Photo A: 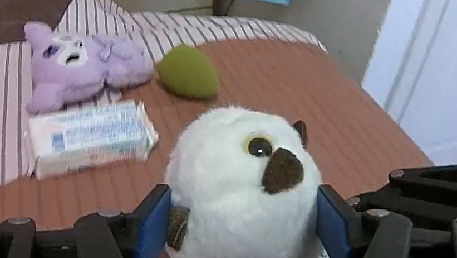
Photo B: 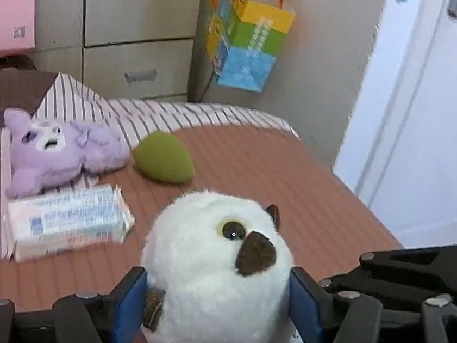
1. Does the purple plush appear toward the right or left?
left
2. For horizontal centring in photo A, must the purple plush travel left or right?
right
